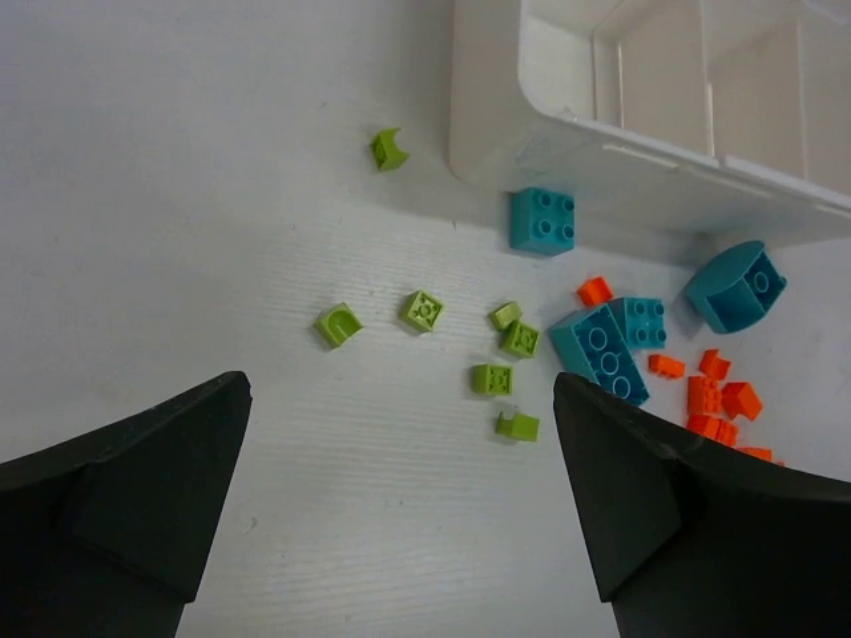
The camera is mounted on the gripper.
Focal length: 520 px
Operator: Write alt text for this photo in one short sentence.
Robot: Small toy bricks in several colours lie scattered on a pale surface beside a white divided bin, with two dark gripper fingers in front.
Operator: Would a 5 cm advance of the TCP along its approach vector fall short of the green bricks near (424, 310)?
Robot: yes
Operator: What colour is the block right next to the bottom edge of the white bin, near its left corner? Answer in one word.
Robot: Teal
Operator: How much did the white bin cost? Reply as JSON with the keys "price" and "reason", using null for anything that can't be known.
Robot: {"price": null, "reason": "I can't tell what the bin cost from a photo."}
